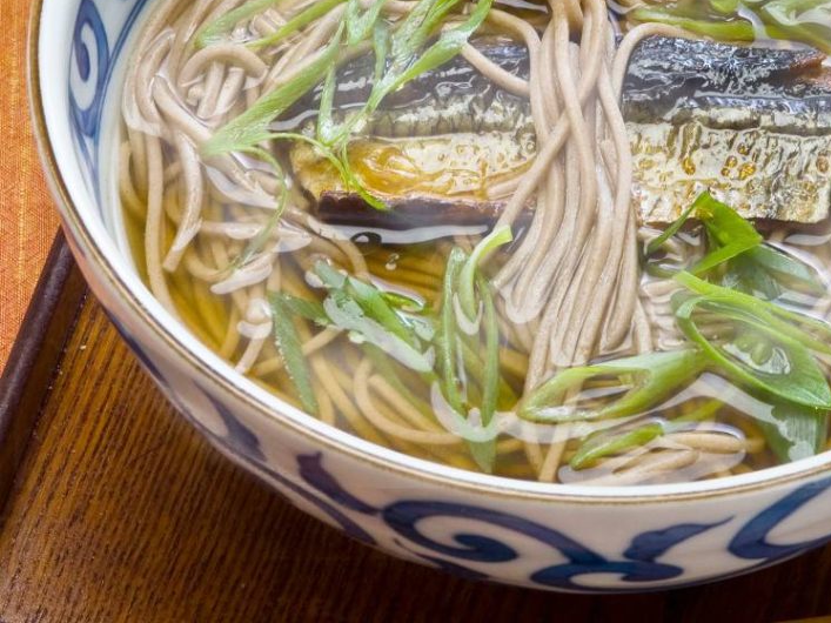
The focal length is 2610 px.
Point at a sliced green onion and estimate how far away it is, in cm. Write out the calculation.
Location: (614, 390)
Opposite edges: (517, 413), (705, 362)
Apparent size = sqrt((705 - 517)^2 + (413 - 362)^2) = 195 px
Physical size: about 3.0 cm
Distance from the camera = focal length * physical size / apparent size = 2610 * 3.0 / 195 = 40.2 cm
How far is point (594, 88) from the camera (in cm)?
44.5
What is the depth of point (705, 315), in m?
0.420
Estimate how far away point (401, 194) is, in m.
0.429
